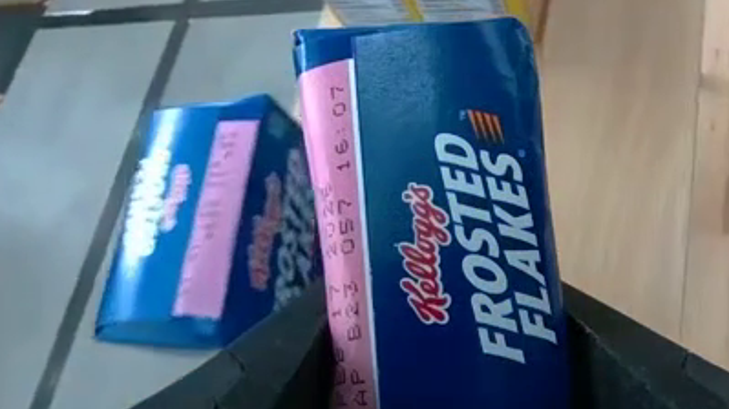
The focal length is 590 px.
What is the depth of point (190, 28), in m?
1.965
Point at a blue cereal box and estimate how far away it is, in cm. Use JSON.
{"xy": [214, 263], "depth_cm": 14.9}
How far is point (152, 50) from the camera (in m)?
1.996
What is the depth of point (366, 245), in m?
0.082
